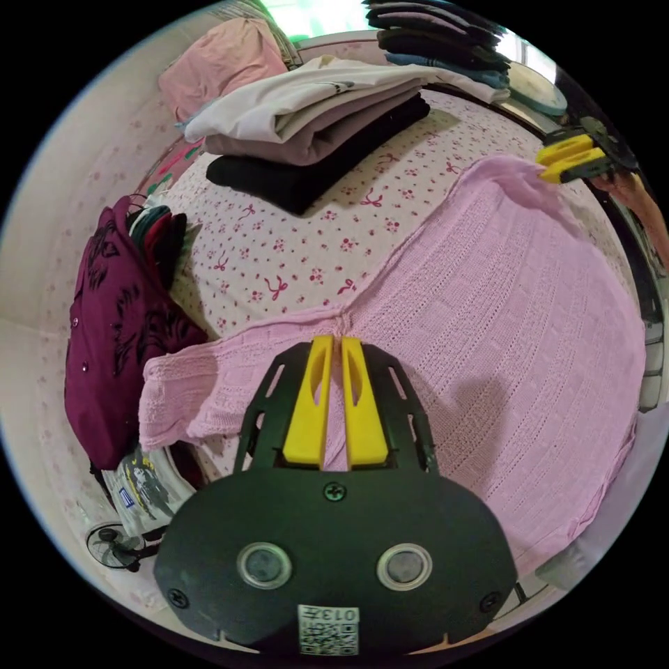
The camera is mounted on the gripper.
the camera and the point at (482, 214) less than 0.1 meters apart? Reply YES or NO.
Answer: NO.
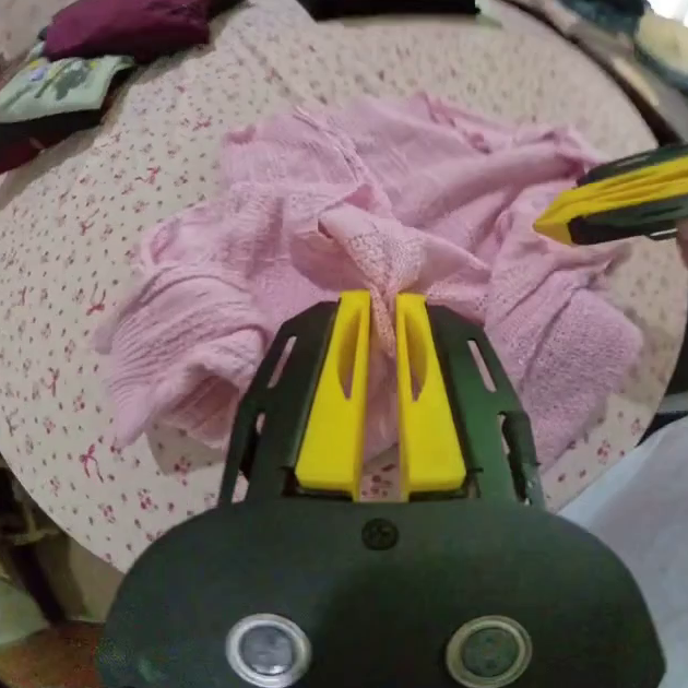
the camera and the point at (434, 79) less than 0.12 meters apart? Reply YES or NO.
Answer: NO.
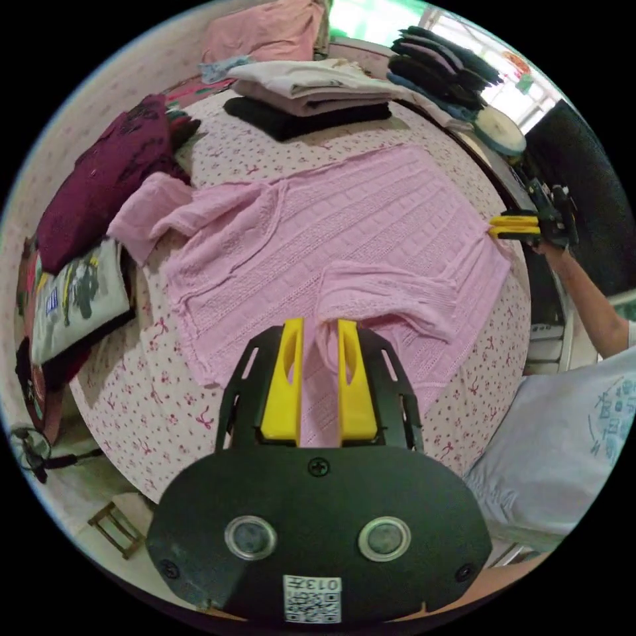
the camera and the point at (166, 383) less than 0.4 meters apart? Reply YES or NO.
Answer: YES.
